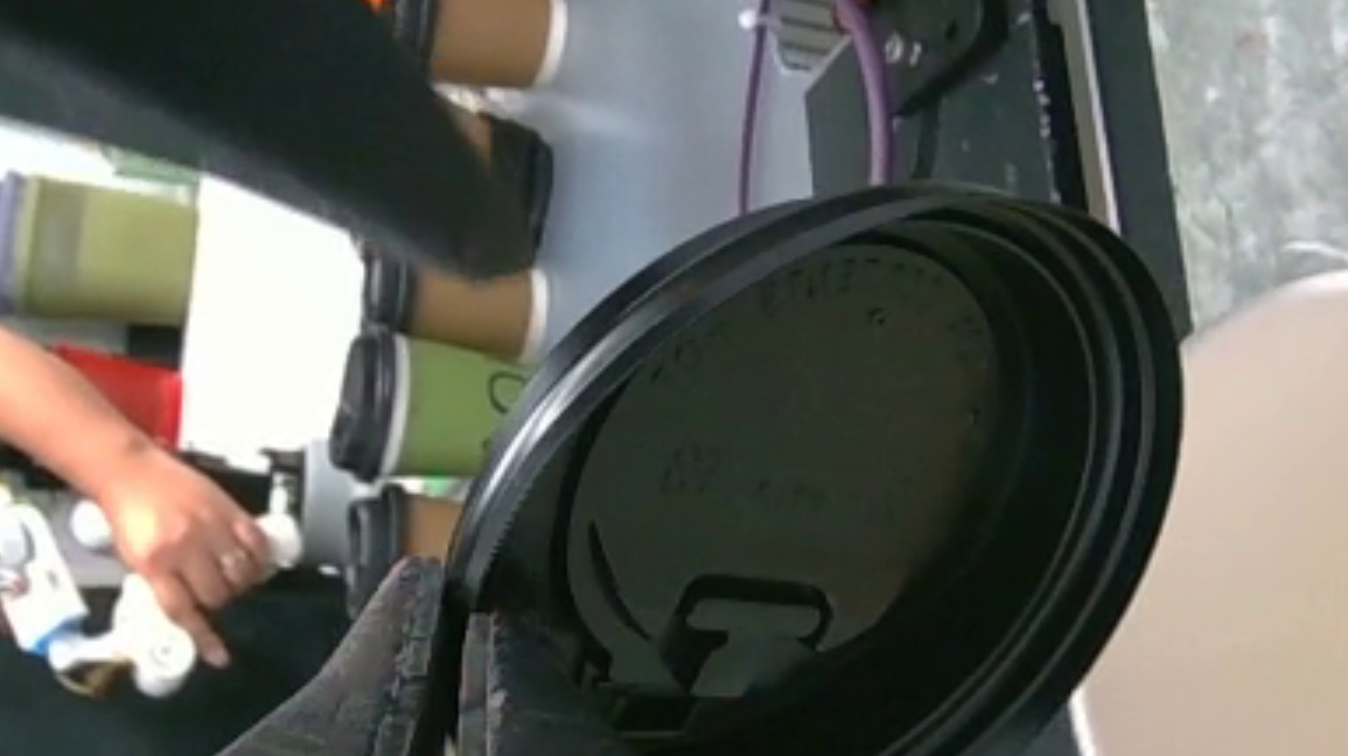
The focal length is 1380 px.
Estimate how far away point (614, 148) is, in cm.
75.1
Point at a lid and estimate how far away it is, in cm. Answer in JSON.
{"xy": [821, 495], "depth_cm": 16.9}
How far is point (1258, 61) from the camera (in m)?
0.33
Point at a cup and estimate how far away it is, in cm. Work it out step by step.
Pixel: (425, 407)
Endpoints: (411, 475), (443, 343)
Size in the image = sqrt((443 - 411)^2 + (475 - 343)^2) = 136 px
Real size ≈ 7.6 cm
Distance from the camera = focal length * real size / size in the image = 1380 * 7.6 / 136 = 77.1 cm
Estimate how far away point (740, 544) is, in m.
0.17
